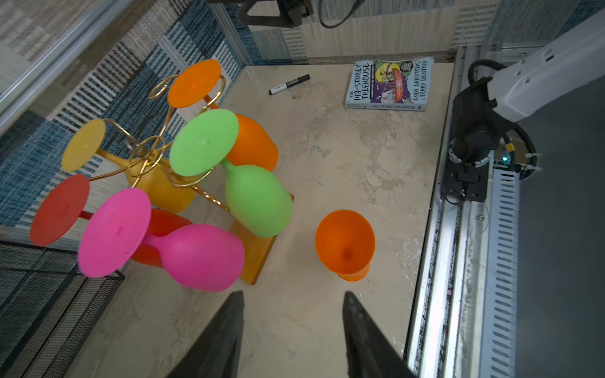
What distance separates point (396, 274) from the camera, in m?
0.398 m
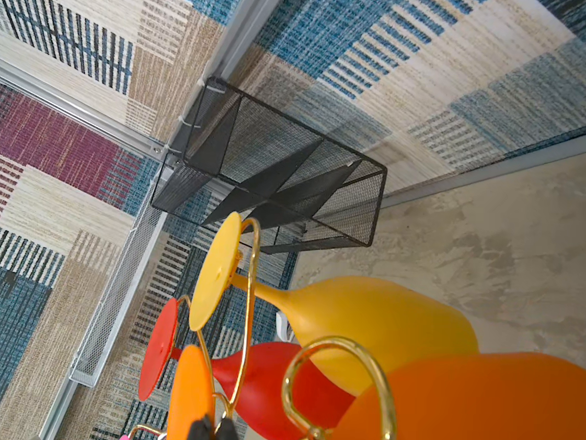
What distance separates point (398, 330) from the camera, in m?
0.226 m
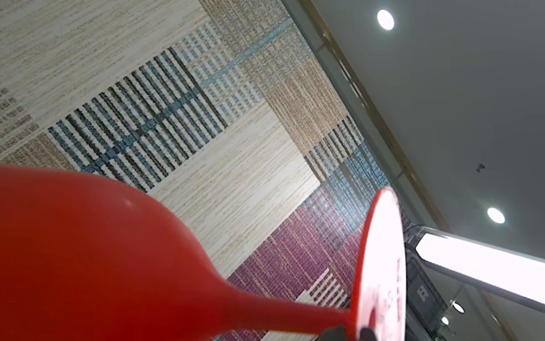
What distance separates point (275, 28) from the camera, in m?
0.782 m
